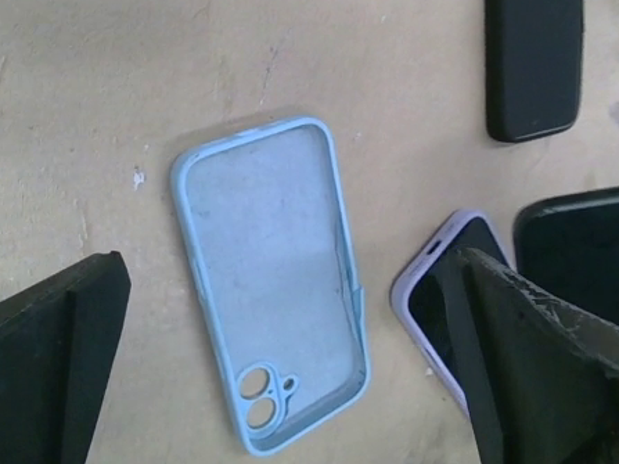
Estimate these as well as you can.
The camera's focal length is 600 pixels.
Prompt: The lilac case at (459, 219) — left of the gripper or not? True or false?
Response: False.

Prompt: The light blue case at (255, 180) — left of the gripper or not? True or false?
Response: True.

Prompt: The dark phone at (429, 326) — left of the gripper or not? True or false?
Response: False.

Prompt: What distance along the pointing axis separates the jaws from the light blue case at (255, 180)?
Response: 8.9 cm.

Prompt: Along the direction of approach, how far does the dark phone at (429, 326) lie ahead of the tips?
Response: 7.0 cm.

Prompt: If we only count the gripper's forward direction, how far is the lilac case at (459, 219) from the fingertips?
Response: 11.6 cm.

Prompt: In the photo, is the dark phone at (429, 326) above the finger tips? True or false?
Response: False.

